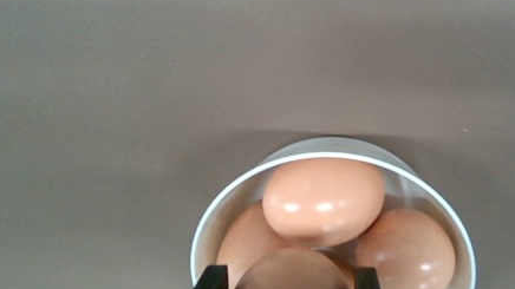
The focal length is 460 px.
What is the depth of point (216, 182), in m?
0.227
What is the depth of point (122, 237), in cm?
24.2
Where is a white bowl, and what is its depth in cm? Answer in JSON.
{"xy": [408, 191], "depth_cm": 20.0}
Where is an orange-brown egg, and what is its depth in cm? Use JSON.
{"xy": [410, 250], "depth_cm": 18.3}
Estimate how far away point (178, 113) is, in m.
0.216
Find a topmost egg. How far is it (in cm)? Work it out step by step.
Pixel: (321, 201)
Edges: (262, 202), (383, 202)
Span in pixels = 383 − 262 = 121 px
Actual span ≈ 4.9 cm
Depth = focal length × actual span ÷ span in pixels = 460 × 4.9 ÷ 121 = 18.6 cm
